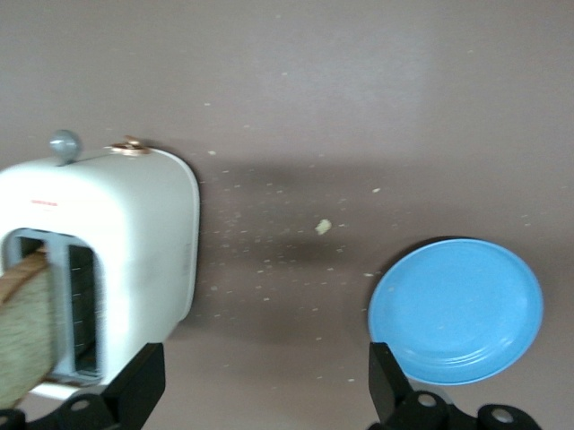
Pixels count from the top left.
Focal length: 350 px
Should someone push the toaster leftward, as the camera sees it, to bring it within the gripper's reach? no
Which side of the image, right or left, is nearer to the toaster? left
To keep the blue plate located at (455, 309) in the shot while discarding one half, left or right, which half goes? left
